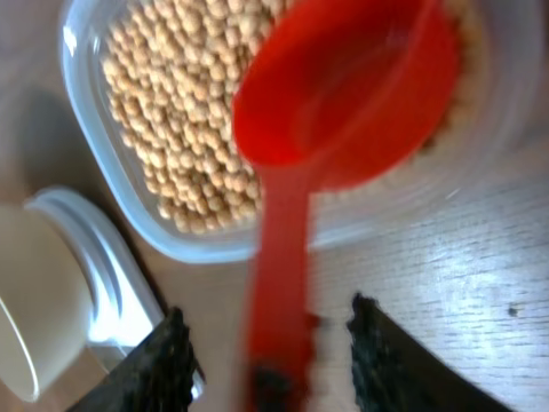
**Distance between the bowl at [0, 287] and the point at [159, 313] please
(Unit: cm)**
12.1

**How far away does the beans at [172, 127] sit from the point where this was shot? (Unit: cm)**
15.6

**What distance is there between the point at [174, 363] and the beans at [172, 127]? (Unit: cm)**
10.1

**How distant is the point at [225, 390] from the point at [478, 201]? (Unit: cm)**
25.9

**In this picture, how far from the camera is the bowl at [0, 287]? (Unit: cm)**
23.1

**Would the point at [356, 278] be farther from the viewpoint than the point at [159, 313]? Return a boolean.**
false

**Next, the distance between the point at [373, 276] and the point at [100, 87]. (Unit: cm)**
16.1

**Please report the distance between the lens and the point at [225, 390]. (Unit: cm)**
31.7

